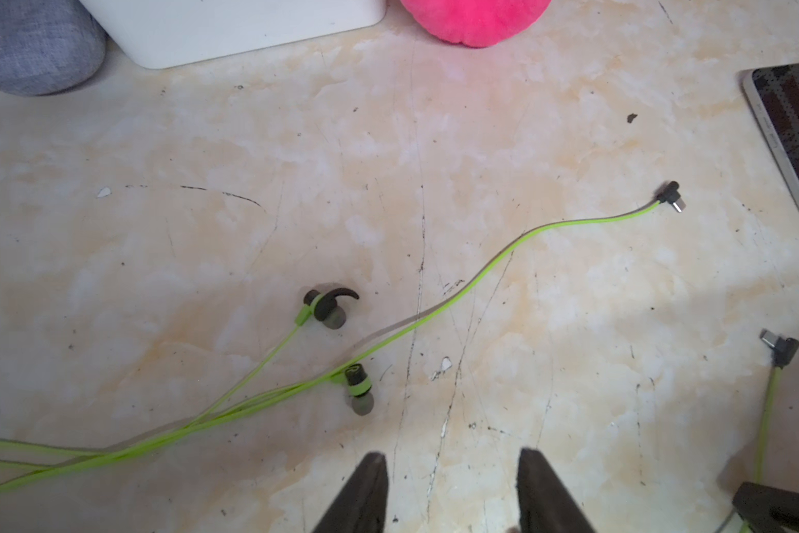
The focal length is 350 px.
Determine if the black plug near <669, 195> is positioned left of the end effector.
No
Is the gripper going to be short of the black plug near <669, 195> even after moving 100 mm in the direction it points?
Yes
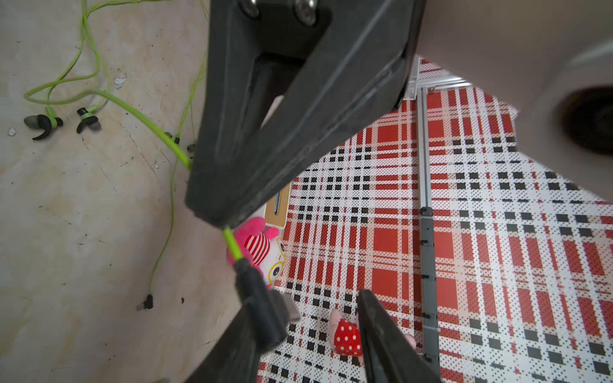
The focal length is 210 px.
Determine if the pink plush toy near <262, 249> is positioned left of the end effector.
Yes
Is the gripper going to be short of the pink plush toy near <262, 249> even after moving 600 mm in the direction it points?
No
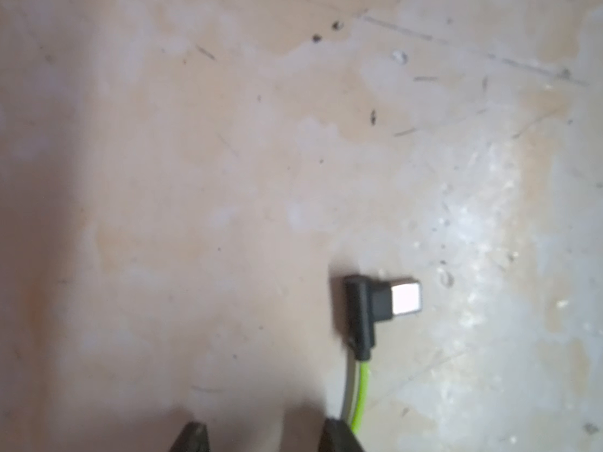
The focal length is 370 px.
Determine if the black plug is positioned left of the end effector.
No
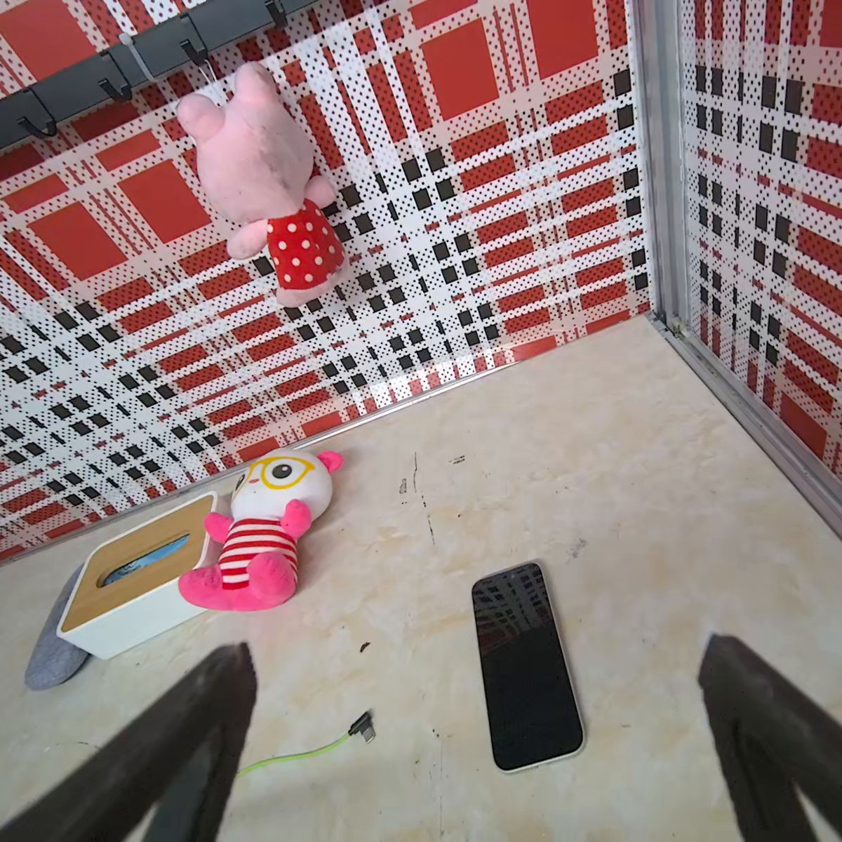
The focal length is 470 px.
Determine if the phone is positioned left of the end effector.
No
